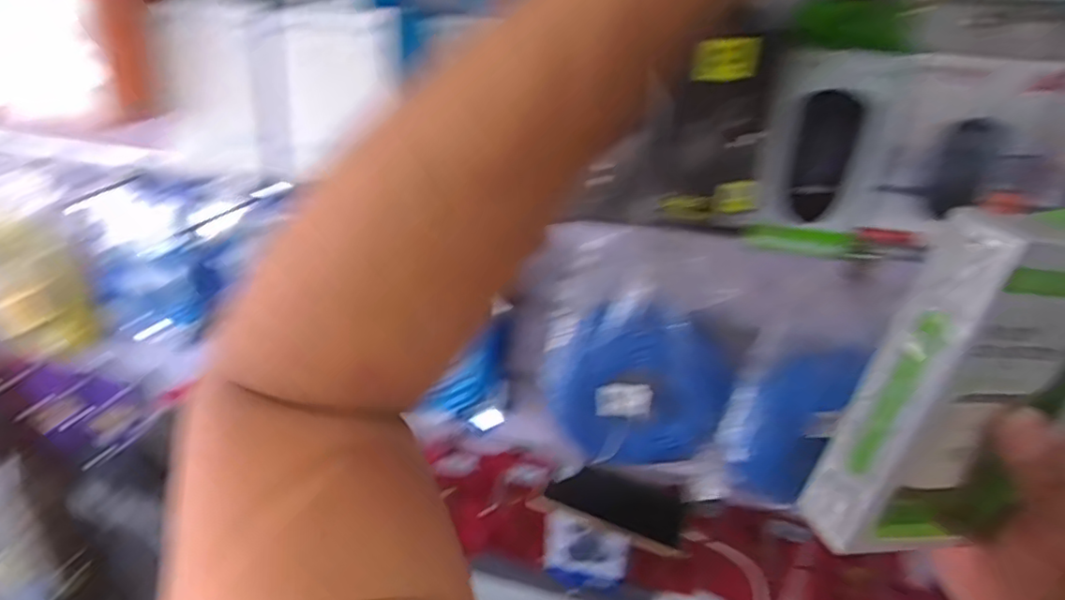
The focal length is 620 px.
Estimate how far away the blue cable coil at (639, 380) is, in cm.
60.9
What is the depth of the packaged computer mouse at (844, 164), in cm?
46.7
